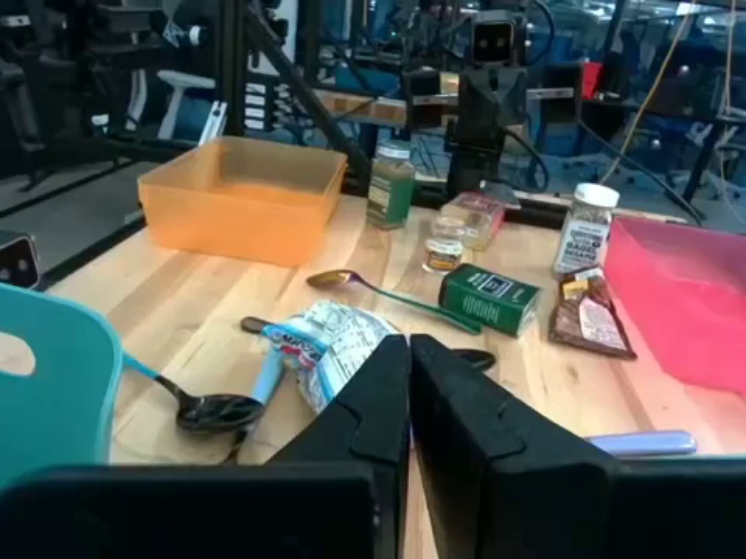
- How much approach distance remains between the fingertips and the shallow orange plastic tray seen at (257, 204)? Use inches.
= 15.6
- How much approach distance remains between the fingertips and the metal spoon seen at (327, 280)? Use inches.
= 14.5
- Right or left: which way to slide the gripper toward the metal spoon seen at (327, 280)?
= left
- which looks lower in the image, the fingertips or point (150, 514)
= point (150, 514)
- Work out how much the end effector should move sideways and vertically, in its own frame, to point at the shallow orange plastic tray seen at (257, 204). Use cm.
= 12.5 left, 4.8 down
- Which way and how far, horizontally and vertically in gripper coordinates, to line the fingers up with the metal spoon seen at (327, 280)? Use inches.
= 2.2 left, 4.6 down
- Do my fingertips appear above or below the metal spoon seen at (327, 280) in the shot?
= below
